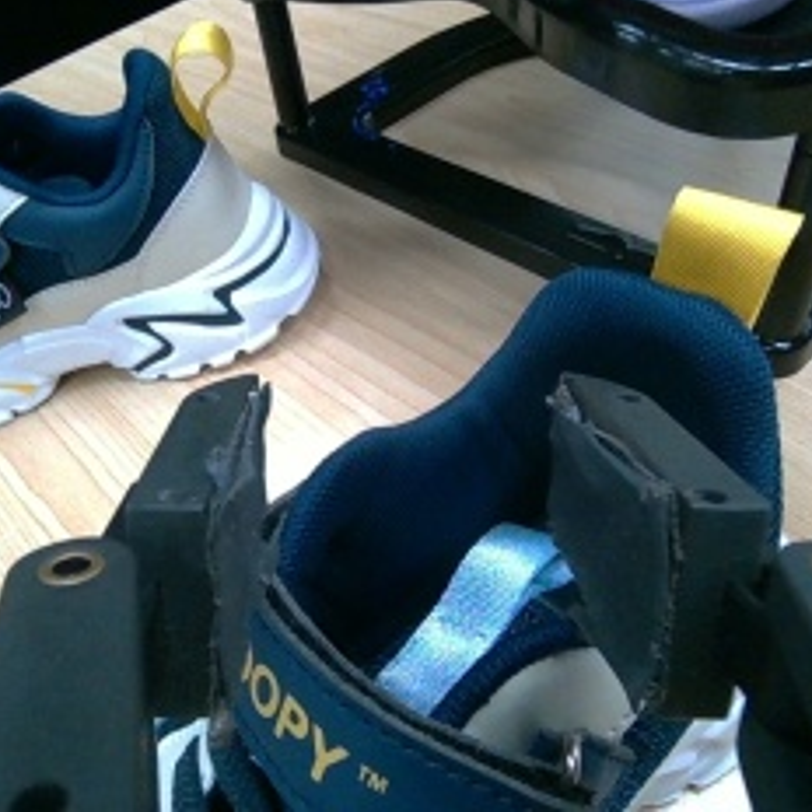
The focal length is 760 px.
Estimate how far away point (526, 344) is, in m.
0.148
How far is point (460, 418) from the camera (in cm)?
15.5
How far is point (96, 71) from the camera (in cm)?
51.6
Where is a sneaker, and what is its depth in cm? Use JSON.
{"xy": [85, 243], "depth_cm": 24.7}
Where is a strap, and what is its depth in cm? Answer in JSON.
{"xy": [729, 236], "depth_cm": 12.6}
